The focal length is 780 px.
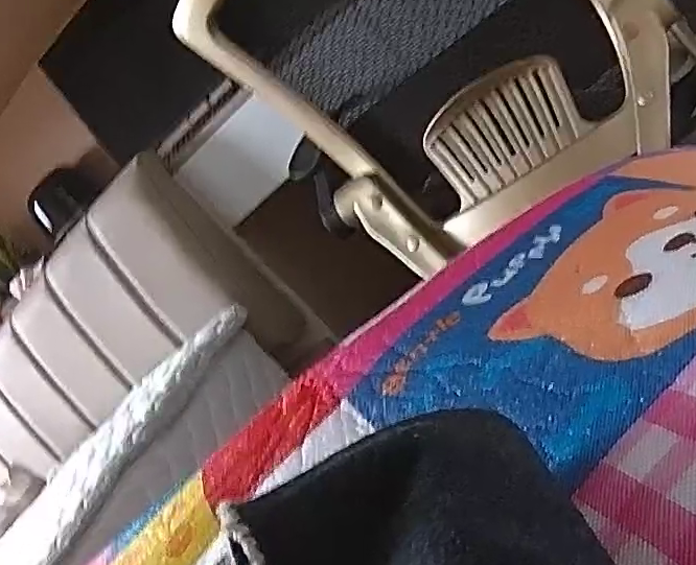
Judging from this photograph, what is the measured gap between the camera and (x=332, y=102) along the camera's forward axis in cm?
99.1

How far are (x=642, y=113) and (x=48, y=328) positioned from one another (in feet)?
4.100

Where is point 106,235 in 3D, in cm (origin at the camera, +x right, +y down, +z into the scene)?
(-45.2, -9.9, 142.1)

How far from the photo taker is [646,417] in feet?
0.688

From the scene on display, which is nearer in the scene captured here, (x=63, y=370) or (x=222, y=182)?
(x=222, y=182)

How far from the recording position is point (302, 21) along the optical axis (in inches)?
35.87

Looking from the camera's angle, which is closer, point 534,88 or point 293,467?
point 293,467

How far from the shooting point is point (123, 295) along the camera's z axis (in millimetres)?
1460

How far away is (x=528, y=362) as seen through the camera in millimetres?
289

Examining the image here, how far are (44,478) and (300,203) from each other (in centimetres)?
85.5

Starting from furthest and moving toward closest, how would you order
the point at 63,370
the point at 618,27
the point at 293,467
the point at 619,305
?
1. the point at 63,370
2. the point at 618,27
3. the point at 293,467
4. the point at 619,305

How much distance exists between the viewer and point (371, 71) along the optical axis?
95.6 cm

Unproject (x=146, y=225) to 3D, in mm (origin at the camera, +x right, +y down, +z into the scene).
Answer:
(-360, -110, 1376)

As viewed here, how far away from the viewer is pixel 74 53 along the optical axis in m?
1.742

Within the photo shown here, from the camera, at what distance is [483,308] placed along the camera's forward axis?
0.359 meters

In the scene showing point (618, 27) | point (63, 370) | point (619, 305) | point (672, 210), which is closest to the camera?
point (619, 305)

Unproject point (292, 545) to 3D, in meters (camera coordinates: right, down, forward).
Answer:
(-0.014, 0.062, 0.181)

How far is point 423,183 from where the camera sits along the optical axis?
3.288 ft

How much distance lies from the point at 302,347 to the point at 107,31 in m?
0.891

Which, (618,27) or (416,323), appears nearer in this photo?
(416,323)

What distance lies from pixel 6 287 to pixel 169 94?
2.331 feet

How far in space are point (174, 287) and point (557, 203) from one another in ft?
3.557

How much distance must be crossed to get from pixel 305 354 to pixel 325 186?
0.458 metres
